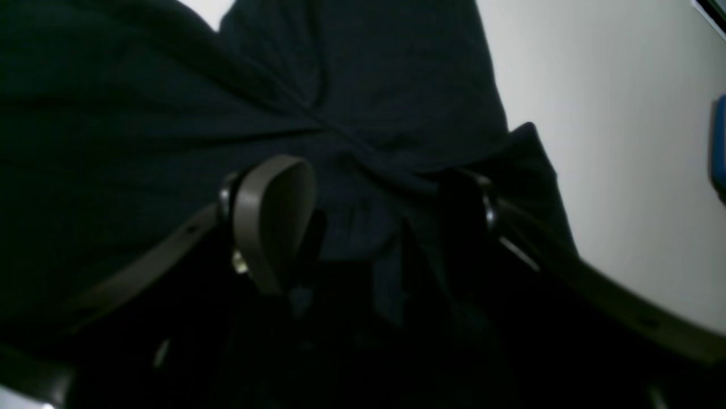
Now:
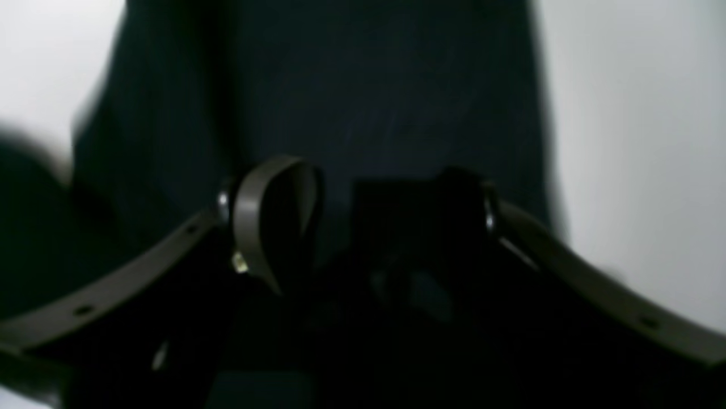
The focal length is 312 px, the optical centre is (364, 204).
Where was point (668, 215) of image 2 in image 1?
[570, 93]
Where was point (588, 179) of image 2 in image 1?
[522, 63]
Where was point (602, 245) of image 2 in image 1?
[532, 104]
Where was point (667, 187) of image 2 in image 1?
[568, 76]
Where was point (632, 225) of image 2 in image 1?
[549, 95]
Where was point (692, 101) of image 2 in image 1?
[578, 29]
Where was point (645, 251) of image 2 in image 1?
[558, 112]
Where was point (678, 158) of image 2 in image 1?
[572, 60]
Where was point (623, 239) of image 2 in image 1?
[544, 103]
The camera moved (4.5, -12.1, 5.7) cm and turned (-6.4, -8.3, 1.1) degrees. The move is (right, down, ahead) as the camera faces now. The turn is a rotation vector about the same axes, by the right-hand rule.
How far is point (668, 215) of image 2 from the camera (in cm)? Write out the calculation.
In image 1: (570, 93)
Lens distortion: small
Corrected for the turn = (570, 93) rotated by (6.4, 8.3, -1.1) degrees = (653, 30)
Disparity in y = 30 - 215 = -185 px
Pixels from centre = 30 - 204 = -174 px
Depth = (focal length · move down - pixels from centre · move ahead) / disparity = (312 · (-12.1) - (-174) · 5.7) / (-185) = (-3775.2 - (-991.8)) / (-185) = -2783.4 / (-185) = 15.0 cm
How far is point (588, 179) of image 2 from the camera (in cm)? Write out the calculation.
In image 1: (522, 63)
Lens distortion: small
Corrected for the turn = (522, 63) rotated by (6.4, 8.3, -1.1) degrees = (593, -2)
Disparity in y = -2 - 179 = -181 px
Pixels from centre = -2 - 204 = -206 px
Depth = (focal length · move down - pixels from centre · move ahead) / disparity = (312 · (-12.1) - (-206) · 5.7) / (-181) = (-3775.2 - (-1174.2)) / (-181) = -2601 / (-181) = 14.4 cm
